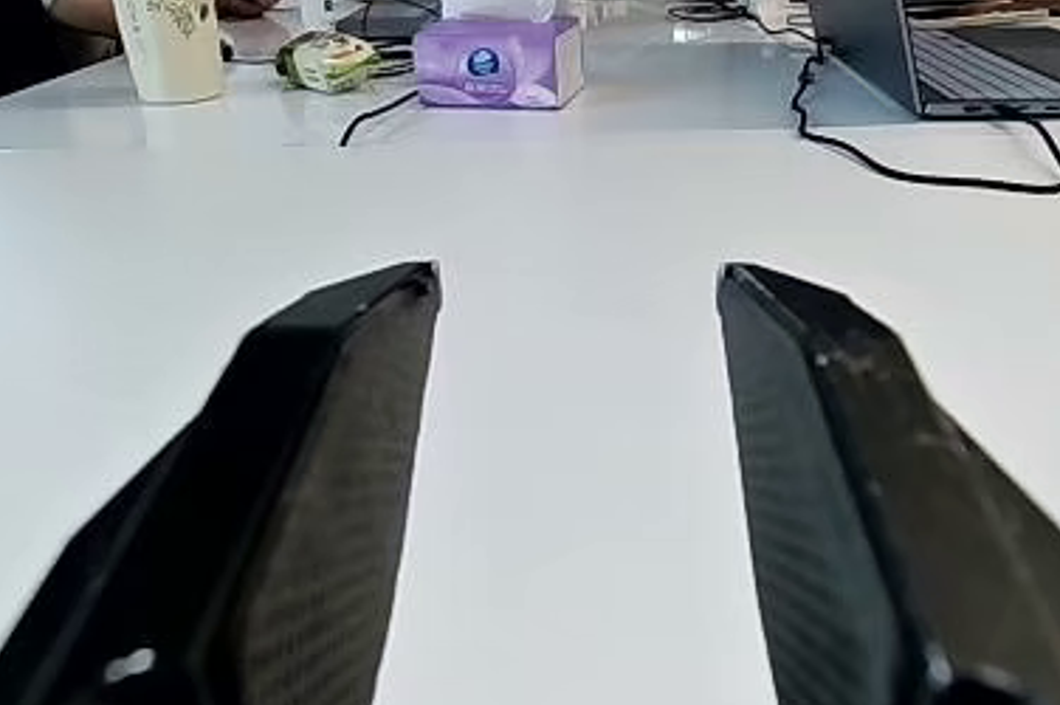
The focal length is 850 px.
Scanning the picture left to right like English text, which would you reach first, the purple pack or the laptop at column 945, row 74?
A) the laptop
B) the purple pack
B) the purple pack

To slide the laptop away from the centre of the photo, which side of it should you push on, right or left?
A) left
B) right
A) left

